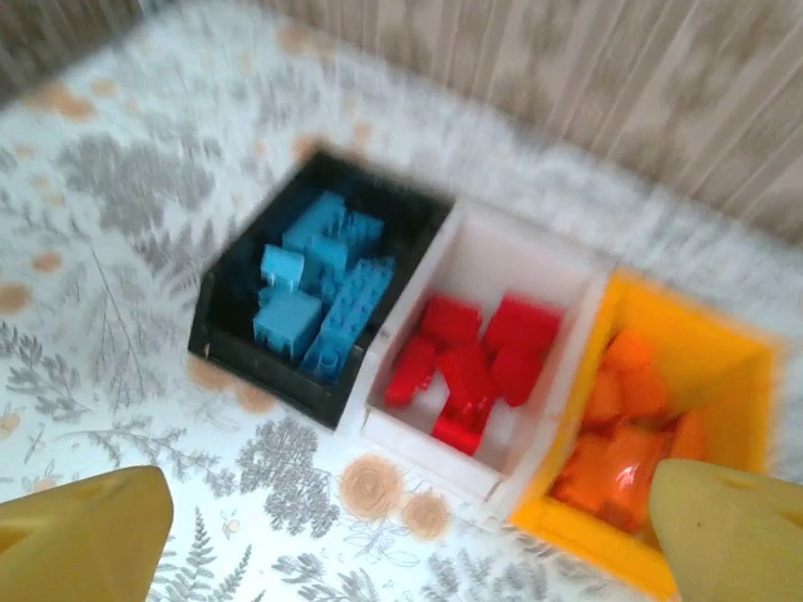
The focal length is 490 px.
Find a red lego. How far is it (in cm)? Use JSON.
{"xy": [449, 322], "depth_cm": 36.1}
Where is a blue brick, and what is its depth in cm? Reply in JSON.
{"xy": [285, 325], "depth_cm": 33.6}
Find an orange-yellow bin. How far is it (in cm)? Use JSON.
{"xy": [718, 364], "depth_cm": 35.1}
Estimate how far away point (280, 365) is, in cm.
32.4
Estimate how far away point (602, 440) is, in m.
0.328
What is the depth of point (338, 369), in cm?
34.7
